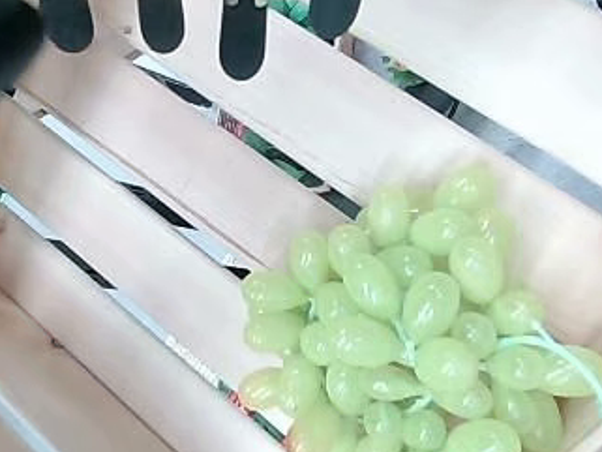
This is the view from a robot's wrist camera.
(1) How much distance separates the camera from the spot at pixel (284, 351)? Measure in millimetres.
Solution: 333 millimetres
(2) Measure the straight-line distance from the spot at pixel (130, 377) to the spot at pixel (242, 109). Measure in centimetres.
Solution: 20.1 centimetres
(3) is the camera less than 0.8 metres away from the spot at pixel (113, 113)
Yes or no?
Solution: yes
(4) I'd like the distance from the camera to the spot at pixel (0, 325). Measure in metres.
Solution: 0.397 metres
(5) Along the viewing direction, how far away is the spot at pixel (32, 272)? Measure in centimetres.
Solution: 41.0 centimetres
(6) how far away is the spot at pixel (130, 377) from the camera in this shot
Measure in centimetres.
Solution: 40.6 centimetres
